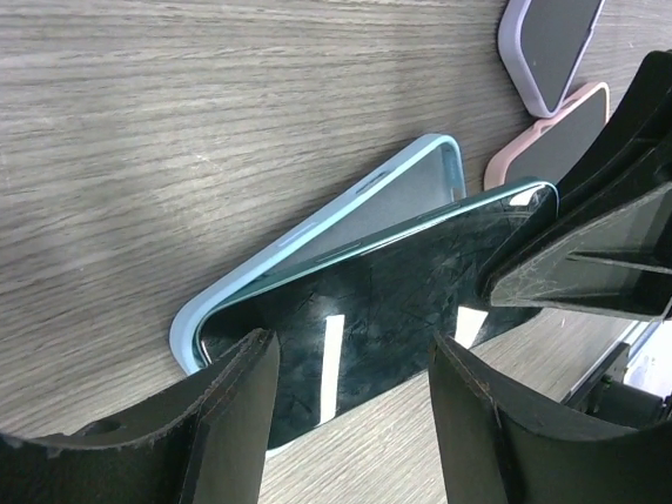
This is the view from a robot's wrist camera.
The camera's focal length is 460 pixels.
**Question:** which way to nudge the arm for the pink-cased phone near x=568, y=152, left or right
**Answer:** Right, judging by the image.

